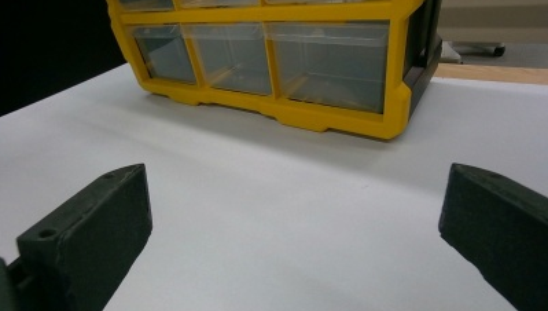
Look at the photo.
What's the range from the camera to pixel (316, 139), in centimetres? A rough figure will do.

Pixel (316, 139) sits about 30 centimetres away.

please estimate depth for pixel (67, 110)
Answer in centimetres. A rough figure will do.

Around 48 centimetres.

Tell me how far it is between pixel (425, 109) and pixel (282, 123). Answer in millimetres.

The distance is about 149 millimetres.

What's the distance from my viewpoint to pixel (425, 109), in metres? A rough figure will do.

0.31 metres.

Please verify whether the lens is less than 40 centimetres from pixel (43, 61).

No.

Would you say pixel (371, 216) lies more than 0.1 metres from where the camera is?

Yes.

